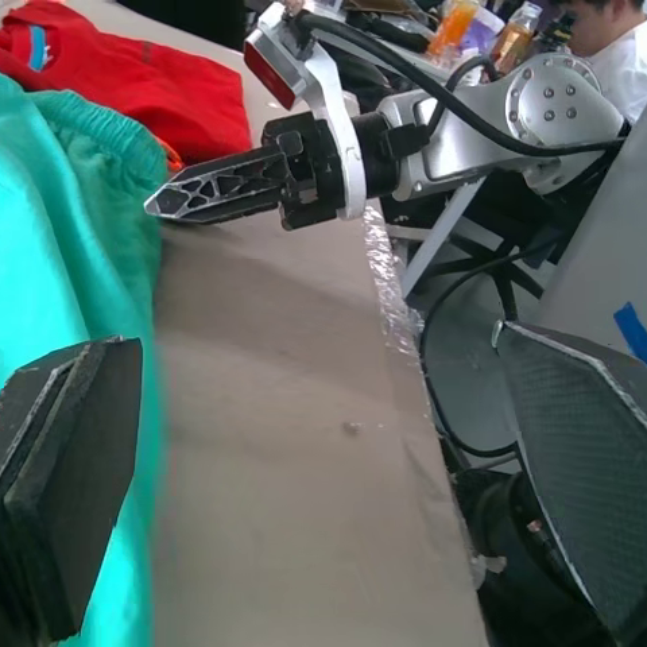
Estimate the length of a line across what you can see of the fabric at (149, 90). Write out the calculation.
True size ≈ 21.2 cm
Opposite edges: (2, 29), (248, 132)
Apparent size = √((248 − 2)² + (132 − 29)²) = 267 px
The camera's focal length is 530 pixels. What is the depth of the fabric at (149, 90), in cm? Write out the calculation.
Depth = focal length × true size / apparent size = 530 × 21.2 / 267 = 42.1 cm
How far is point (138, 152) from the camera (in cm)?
30.2
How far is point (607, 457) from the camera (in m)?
0.070
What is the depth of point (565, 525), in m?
0.079
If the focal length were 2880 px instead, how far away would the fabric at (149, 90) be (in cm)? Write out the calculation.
Depth = focal length × true size / apparent size = 2880 × 21.2 / 267 = 228.7 cm
